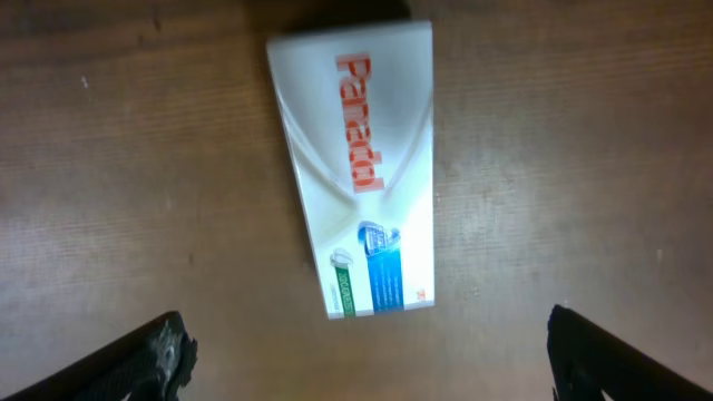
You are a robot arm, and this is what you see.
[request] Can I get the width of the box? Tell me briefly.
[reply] Probably around 5.0 cm.
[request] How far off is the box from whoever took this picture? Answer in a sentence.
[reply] I'd say 11.5 cm.
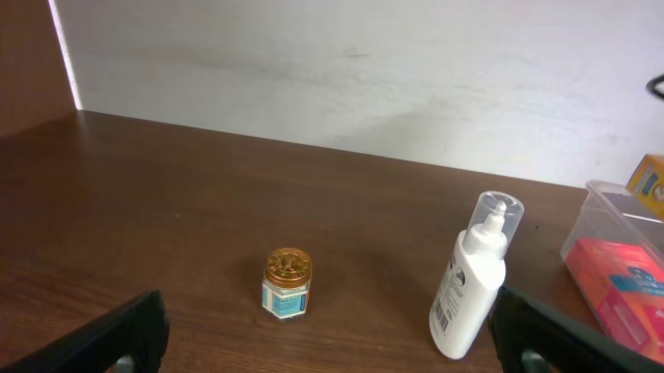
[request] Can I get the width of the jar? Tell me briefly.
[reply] Probably around 3.7 cm.
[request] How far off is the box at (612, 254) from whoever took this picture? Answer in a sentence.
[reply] I'd say 33.6 cm.
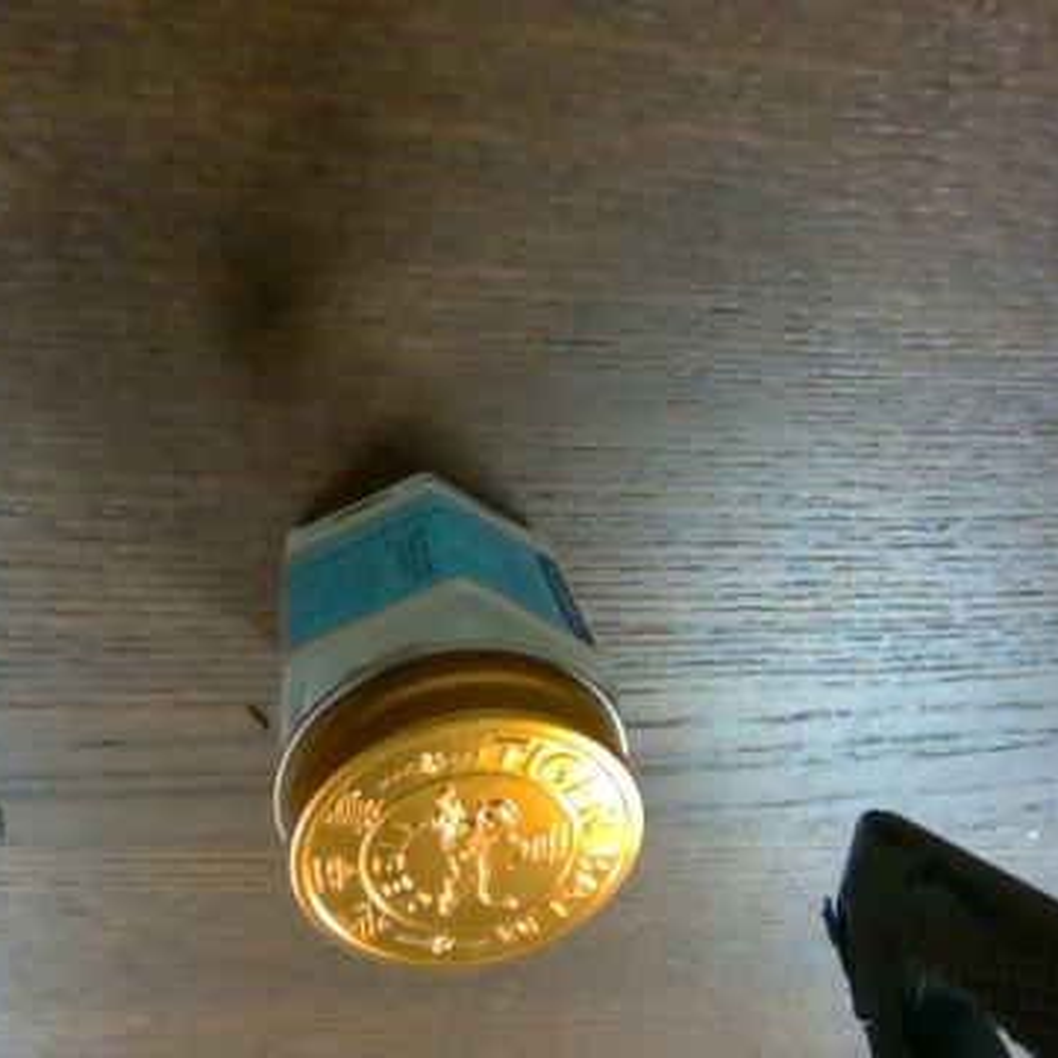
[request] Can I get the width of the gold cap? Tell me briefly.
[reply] Probably around 3.8 cm.
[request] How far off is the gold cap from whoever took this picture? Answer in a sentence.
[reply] I'd say 9.8 cm.
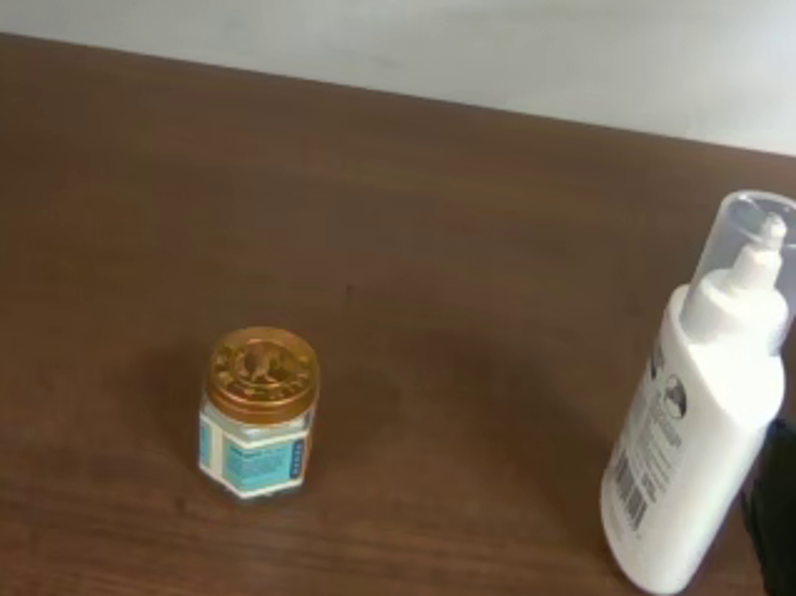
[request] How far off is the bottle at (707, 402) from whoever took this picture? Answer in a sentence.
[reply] I'd say 23.1 cm.
